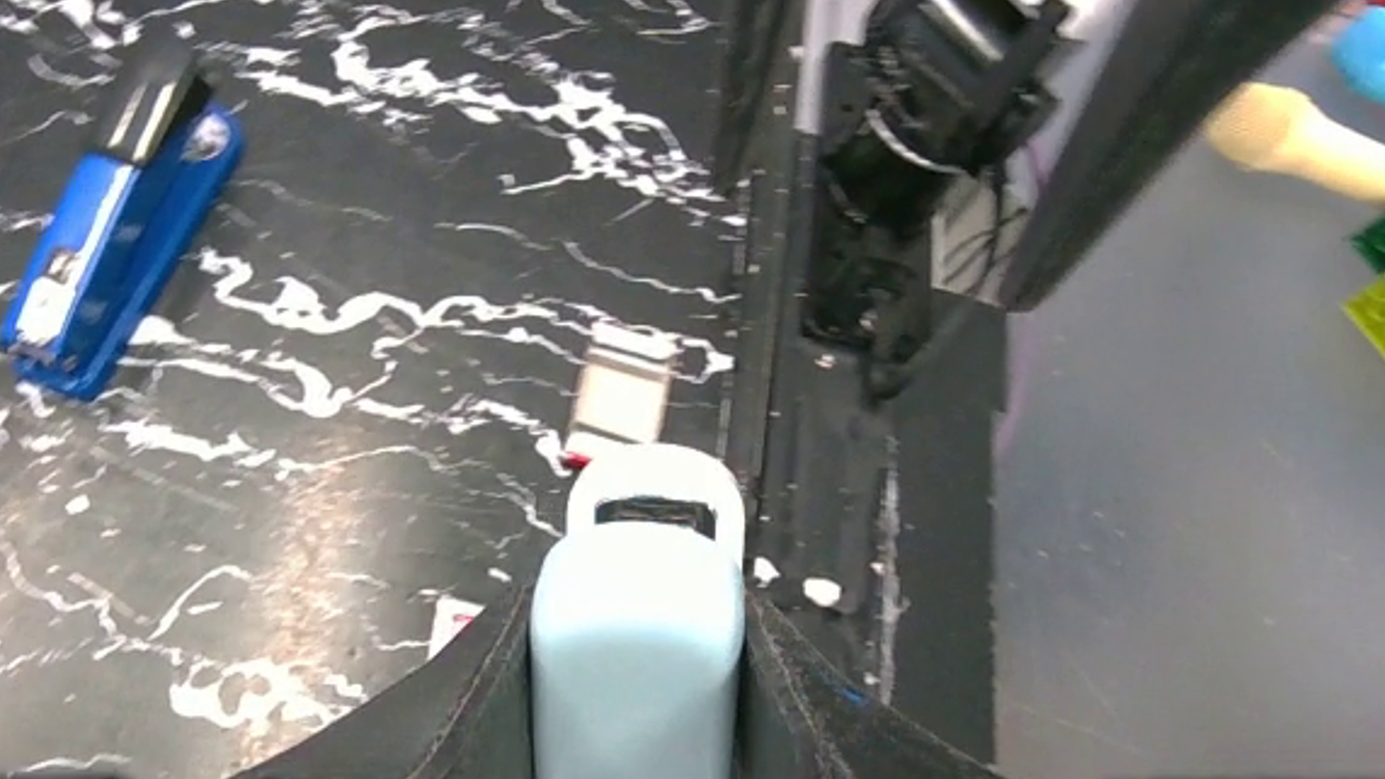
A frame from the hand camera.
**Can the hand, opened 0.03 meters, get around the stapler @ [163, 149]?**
no

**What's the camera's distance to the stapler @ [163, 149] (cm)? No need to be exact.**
38 centimeters

